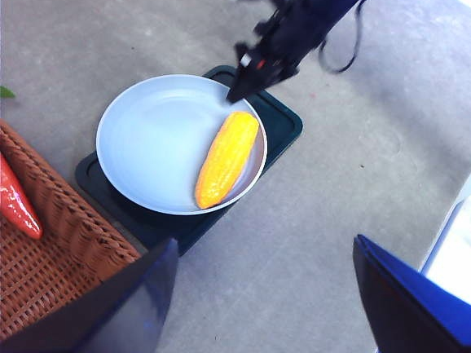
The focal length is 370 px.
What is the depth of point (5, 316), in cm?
34.5
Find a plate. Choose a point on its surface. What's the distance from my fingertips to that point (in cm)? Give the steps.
Where the fingertips would meet: pixel (269, 246), depth ≈ 12.3 cm
Plate: pixel (158, 129), depth ≈ 49.3 cm
Ahead = object depth − fingertip depth = 49.3 − 12.3 = 37.0 cm
Right of the fingertips ≈ -14.5 cm
Down from the fingertips ≈ -6.8 cm
Distance = √(ahead² + right² + down²) = √(37.0² + (-14.5)² + (-6.8)²) = 40.3 cm
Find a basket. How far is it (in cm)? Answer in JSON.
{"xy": [47, 271], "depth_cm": 37.3}
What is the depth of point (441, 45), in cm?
71.0
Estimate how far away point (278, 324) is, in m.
0.397
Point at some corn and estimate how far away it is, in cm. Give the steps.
Position in the image: (226, 157)
Opposite edges: (207, 153), (242, 168)
Apparent span = √((242 − 207)² + (168 − 153)²) = 38 px
Real span ≈ 4.7 cm
Depth = focal length × real span / apparent span = 370 × 4.7 / 38 = 45.8 cm
